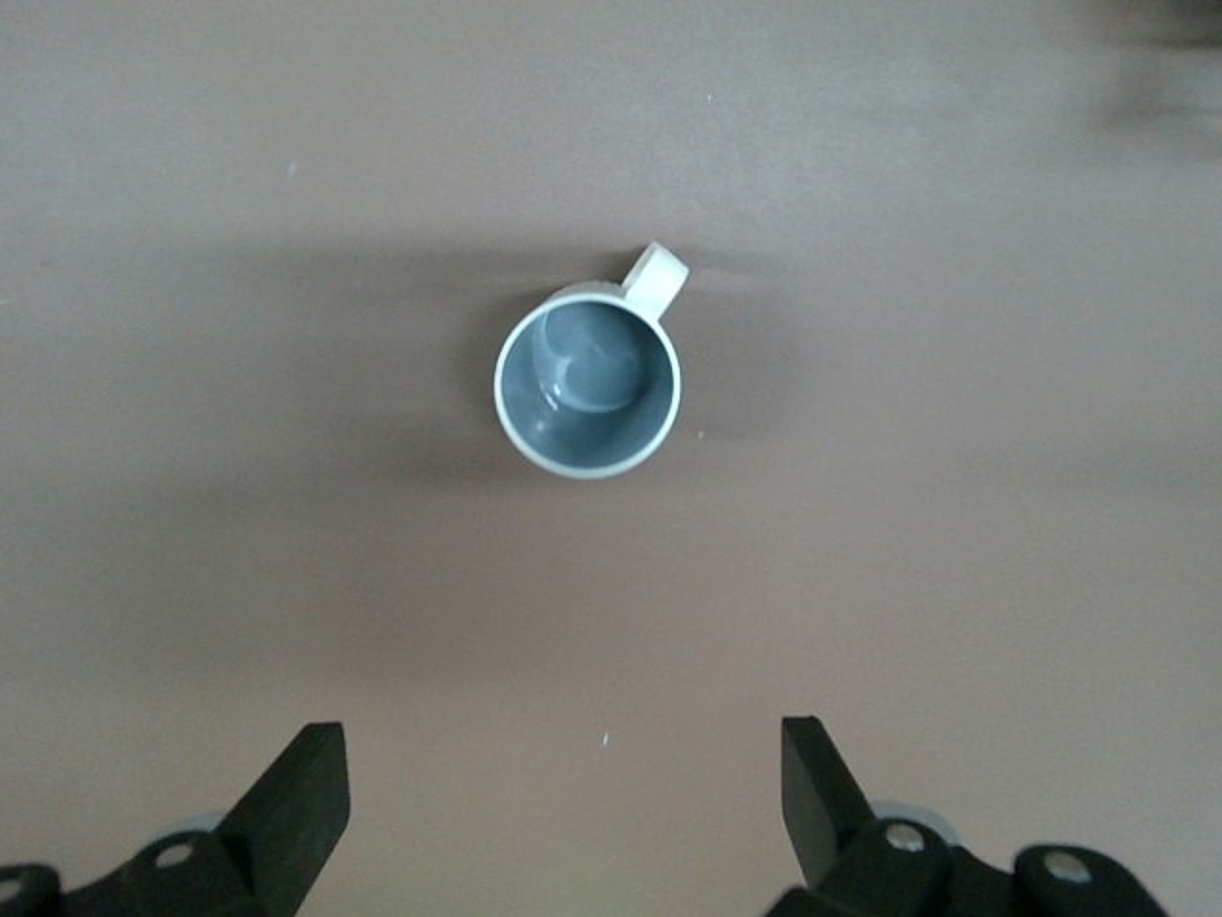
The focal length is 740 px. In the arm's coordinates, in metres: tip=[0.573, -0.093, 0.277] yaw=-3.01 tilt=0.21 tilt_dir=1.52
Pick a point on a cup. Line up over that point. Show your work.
Cup: pixel (589, 383)
Going straight down, the gripper lands at: (603, 460)
Offset right in the picture ≈ -0.012 m
Offset up in the picture ≈ 0.020 m
Picture right, in the arm's axes = (cos(yaw), sin(yaw)) = (cos(-3.01), sin(-3.01)) = (-0.991, -0.131)
Picture up, in the arm's axes = (-sin(yaw), cos(yaw)) = (0.131, -0.991)
Move = offset right × picture right + offset up × picture up = -0.012 × (-0.991, -0.131) + 0.020 × (0.131, -0.991) = (0.015, -0.018) m
Target = tip + move = (0.573, -0.093) + (0.015, -0.018) = (0.588, -0.111) m
Distance to move = √(0.015² + (-0.018)²) = 0.023 m
Lined up before moving (within 0.02 m)? 0.023 ≥ 0.02, so no
